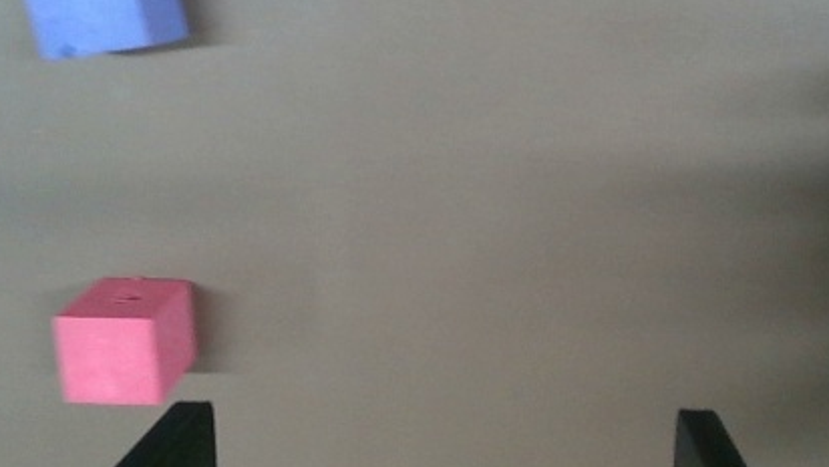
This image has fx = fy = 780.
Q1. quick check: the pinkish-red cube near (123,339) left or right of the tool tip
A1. left

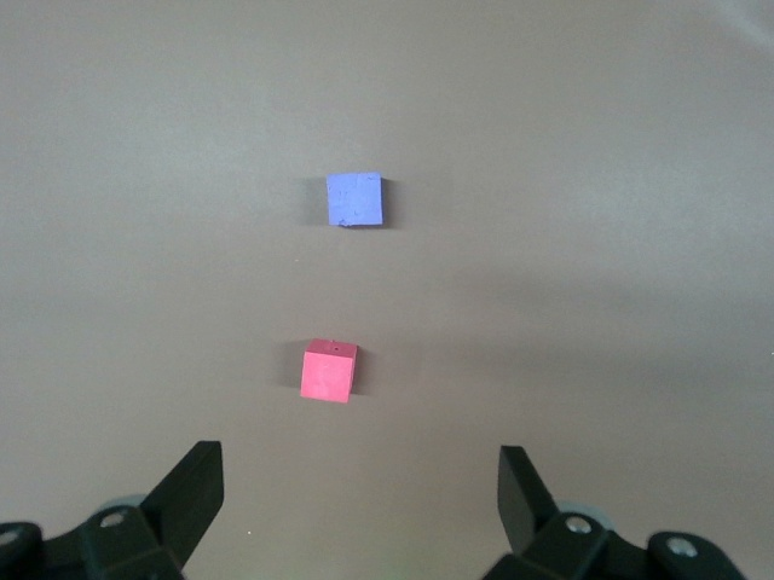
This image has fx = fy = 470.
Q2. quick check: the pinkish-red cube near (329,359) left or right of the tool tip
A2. left

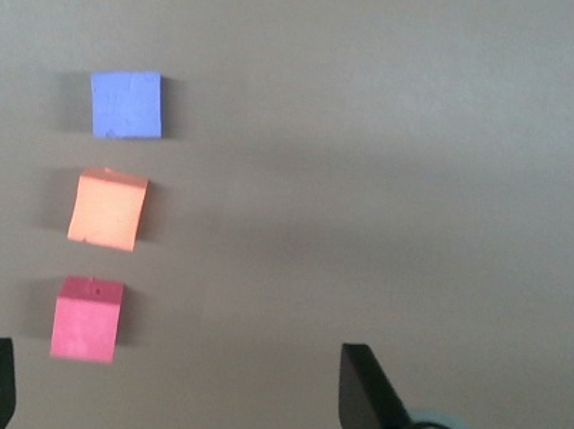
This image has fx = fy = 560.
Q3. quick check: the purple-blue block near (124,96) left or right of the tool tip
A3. left

